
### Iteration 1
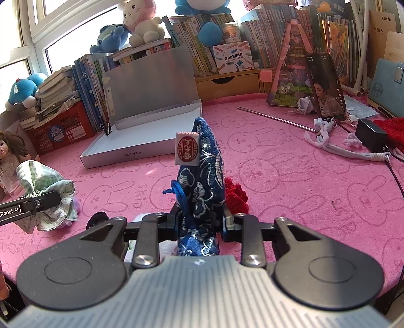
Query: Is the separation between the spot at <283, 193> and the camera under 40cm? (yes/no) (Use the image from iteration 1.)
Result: Yes

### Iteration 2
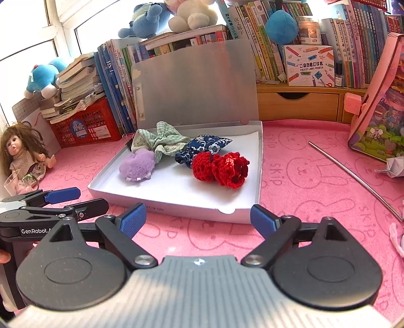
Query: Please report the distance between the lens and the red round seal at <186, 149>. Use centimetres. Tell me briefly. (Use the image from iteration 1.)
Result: Approximately 10.7cm.
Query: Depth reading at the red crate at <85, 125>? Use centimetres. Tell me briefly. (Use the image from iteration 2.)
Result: About 55.7cm.
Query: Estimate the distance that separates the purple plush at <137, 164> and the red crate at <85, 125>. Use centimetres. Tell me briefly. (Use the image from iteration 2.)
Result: It's about 37.6cm.
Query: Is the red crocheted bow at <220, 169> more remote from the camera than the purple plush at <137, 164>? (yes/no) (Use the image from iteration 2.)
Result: No
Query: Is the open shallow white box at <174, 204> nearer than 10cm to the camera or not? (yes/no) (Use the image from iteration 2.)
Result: No
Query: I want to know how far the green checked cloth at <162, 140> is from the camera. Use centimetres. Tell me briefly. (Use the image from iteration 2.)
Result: Close to 37.2cm.
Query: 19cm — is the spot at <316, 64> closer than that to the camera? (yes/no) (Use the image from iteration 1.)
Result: No
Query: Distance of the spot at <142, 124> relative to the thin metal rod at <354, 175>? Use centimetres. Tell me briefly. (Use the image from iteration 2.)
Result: Looks like 49.6cm.
